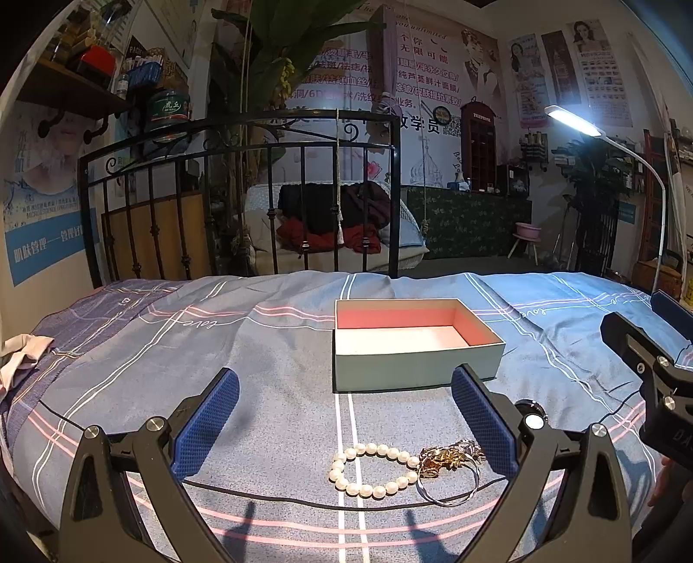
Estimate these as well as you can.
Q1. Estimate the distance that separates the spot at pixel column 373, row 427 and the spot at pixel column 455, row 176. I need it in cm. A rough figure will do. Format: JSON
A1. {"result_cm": 321}

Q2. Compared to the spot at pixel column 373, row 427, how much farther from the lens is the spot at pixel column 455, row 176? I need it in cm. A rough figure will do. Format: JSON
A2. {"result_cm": 253}

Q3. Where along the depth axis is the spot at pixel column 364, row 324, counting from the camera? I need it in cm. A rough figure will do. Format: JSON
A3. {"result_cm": 40}

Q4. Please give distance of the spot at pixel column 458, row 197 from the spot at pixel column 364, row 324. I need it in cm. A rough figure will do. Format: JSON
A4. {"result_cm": 252}

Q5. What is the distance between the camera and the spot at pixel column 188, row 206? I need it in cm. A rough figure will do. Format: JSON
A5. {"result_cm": 77}

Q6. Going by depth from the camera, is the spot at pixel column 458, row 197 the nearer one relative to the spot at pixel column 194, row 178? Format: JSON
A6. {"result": false}

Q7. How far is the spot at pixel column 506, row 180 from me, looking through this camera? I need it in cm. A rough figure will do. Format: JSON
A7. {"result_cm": 262}

